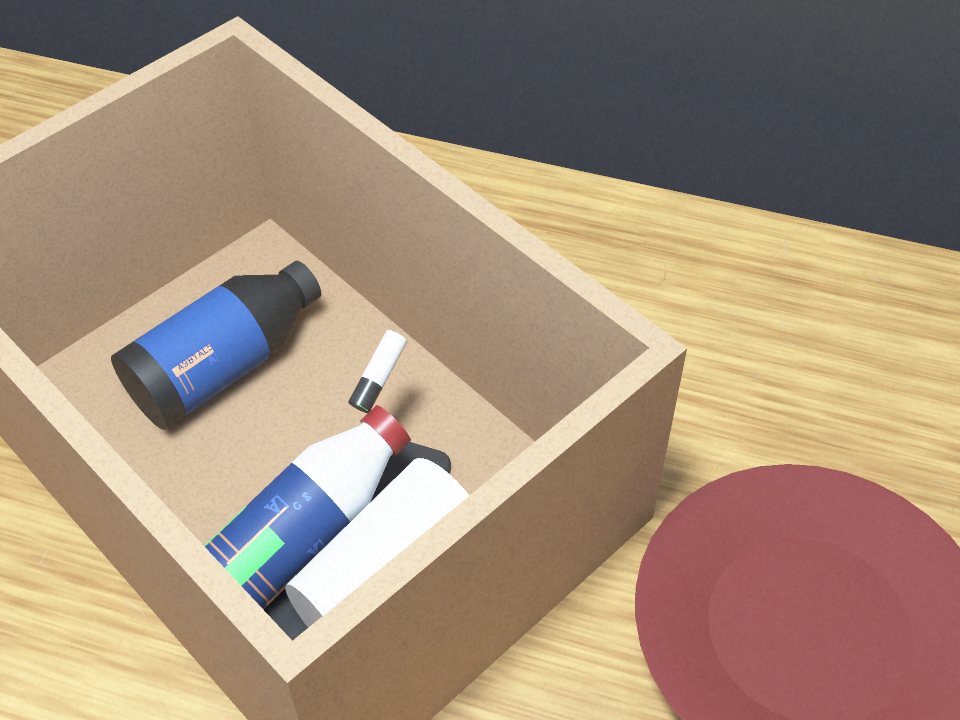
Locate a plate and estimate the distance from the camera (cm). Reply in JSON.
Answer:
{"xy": [801, 601], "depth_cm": 73.3}

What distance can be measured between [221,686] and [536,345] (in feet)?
0.862

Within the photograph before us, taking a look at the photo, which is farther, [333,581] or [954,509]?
[954,509]

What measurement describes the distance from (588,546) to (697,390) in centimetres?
16.8

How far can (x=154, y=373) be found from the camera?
772mm

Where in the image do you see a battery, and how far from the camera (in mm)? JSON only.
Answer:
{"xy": [377, 371], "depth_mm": 739}

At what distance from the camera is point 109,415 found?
82.0 cm

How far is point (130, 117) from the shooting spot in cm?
77.5

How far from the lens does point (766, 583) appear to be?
741mm

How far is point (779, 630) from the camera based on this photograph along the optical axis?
0.722 metres

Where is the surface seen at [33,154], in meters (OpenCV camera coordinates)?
(-0.264, -0.122, 0.739)

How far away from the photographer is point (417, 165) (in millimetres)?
722

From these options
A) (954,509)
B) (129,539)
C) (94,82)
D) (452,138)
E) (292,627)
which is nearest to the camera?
(129,539)

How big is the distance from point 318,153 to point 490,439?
0.215 m

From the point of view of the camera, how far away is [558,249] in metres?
0.911

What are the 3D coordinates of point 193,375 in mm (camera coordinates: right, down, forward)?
(-180, 10, 784)

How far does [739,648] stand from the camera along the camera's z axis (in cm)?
71.5

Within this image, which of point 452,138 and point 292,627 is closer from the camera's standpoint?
point 292,627

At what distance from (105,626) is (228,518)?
0.095 meters
